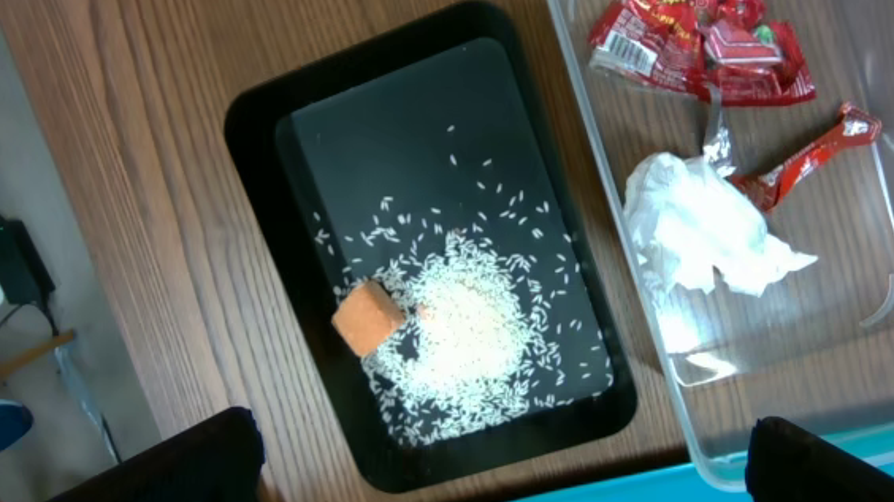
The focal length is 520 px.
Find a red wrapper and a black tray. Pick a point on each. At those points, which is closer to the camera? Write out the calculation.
Red wrapper: at (685, 7), depth ≈ 29.4 cm
Black tray: at (298, 119), depth ≈ 34.0 cm
Comparison: 29.4 < 34.0
Closer to the camera: red wrapper
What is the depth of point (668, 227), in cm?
26.7
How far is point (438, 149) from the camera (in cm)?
33.5
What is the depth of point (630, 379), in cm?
33.1
